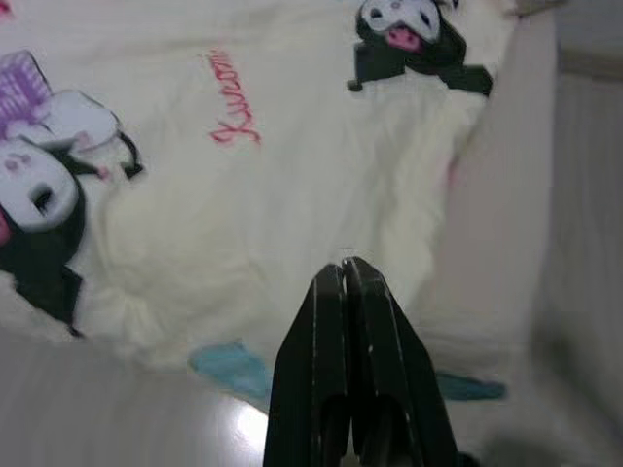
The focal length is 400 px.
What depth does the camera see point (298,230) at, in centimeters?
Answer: 32.3 centimeters
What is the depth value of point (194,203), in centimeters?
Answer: 33.0 centimeters
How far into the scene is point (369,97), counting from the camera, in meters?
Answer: 0.395 meters
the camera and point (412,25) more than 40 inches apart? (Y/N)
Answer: N
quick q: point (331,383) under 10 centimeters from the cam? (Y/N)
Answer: Y
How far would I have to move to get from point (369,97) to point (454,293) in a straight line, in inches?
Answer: 8.1 inches
